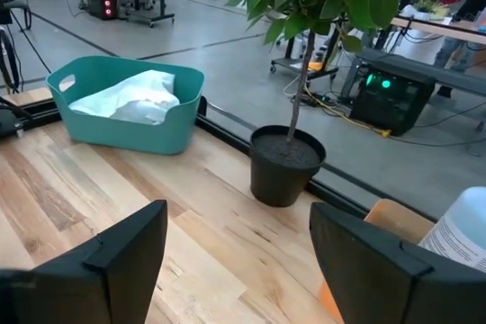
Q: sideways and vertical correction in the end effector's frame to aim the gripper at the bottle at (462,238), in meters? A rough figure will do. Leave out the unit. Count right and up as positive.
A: [0.25, -0.12]
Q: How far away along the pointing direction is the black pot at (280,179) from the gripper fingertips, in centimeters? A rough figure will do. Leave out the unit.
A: 31
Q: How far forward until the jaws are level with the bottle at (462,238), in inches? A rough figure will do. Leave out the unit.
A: 6
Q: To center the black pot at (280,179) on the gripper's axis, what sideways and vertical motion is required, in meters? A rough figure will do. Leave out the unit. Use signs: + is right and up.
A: [0.09, -0.12]
